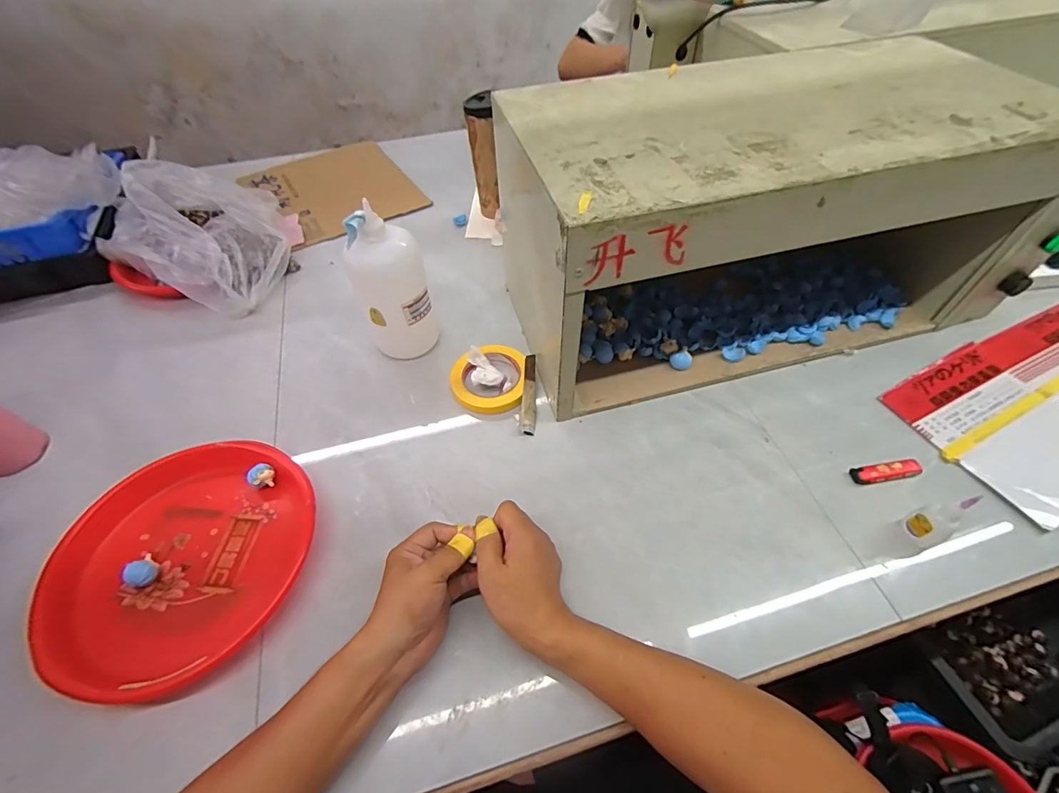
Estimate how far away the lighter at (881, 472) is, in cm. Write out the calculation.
Endpoints: (851, 478), (921, 466)
Real size ≈ 8.1 cm
Size in the image = sqrt((921 - 851)^2 + (478 - 466)^2) = 71 px
Focal length ≈ 460 px
Distance = focal length * real size / size in the image = 460 * 8.1 / 71 = 52.5 cm
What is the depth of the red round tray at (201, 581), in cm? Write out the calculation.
Endpoints: (50, 689), (285, 454)
Real size ≈ 35.0 cm
Size in the image = sqrt((285 - 50)^2 + (689 - 454)^2) = 332 px
Distance = focal length * real size / size in the image = 460 * 35.0 / 332 = 48.5 cm
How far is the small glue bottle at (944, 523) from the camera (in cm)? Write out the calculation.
Endpoints: (903, 531), (982, 497)
Real size ≈ 8.4 cm
Size in the image = sqrt((982 - 903)^2 + (531 - 497)^2) = 86 px
Distance = focal length * real size / size in the image = 460 * 8.4 / 86 = 44.9 cm
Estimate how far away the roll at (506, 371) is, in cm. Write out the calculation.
Endpoints: (449, 379), (525, 379)
Real size ≈ 10.2 cm
Size in the image = 525 - 449 = 76 px
Distance = focal length * real size / size in the image = 460 * 10.2 / 76 = 61.7 cm
